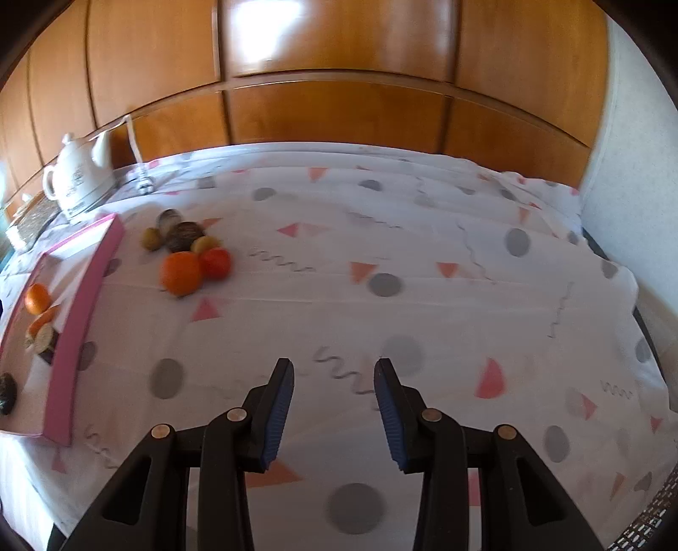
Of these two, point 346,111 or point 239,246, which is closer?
point 239,246

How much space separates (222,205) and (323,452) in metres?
0.30

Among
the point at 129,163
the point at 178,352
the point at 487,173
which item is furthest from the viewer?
the point at 129,163

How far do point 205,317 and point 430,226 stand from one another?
0.800ft

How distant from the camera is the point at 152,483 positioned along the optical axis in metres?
0.04

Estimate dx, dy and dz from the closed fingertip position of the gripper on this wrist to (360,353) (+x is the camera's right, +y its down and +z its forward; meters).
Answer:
(0.017, 0.003, 0.044)

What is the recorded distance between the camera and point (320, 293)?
21.0cm

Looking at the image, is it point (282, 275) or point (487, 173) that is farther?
point (487, 173)

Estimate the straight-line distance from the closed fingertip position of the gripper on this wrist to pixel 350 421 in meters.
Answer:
0.04

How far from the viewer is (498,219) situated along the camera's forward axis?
0.29 meters

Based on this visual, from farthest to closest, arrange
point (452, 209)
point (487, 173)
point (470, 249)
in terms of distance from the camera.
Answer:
point (487, 173)
point (452, 209)
point (470, 249)

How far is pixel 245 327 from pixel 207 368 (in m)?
0.04

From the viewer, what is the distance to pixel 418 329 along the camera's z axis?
0.19 m

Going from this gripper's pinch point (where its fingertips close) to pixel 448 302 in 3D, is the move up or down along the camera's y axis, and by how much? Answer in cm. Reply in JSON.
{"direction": "up", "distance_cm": 3.1}

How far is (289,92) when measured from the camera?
0.34 meters

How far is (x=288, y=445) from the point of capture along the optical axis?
12.9cm

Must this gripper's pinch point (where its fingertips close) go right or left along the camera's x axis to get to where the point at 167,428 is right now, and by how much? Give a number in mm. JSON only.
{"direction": "left", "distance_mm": 55}

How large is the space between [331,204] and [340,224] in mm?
42

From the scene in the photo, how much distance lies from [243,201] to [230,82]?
10.31 inches

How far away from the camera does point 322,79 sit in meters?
0.32

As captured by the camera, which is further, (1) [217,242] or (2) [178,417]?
(1) [217,242]

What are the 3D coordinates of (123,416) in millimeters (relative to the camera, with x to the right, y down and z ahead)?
(-147, 84, 124)

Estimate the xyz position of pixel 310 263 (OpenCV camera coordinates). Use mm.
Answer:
(-20, -29, 234)

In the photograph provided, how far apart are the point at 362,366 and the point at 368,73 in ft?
1.41

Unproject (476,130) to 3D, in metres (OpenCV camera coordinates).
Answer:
(0.258, -0.298, 0.347)

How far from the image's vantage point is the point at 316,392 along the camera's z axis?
154 millimetres

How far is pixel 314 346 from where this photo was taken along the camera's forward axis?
17.7 centimetres
